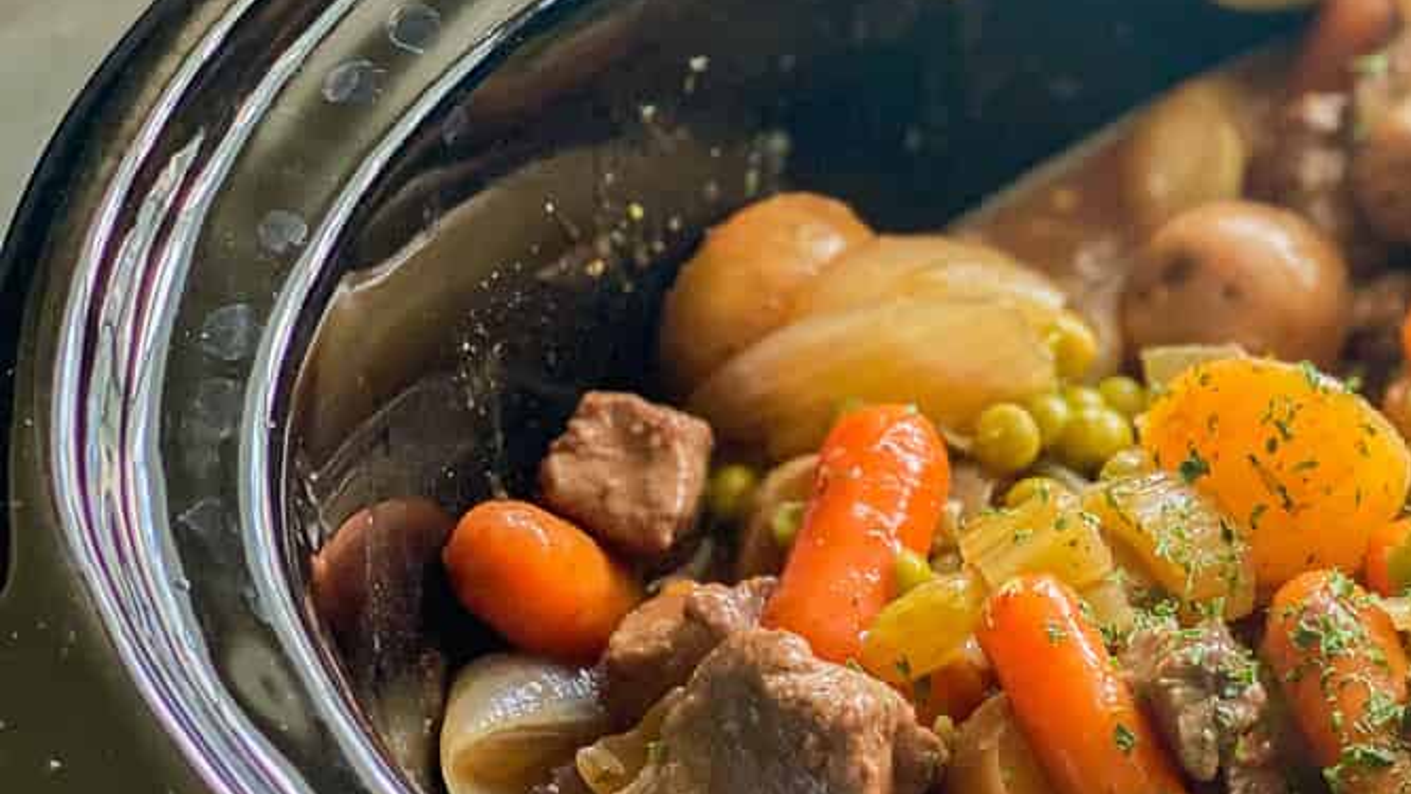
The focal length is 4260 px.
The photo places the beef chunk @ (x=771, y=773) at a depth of 52 centimeters.
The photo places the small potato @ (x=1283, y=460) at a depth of 58 centimeters.
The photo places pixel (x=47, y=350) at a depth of 51 centimeters.
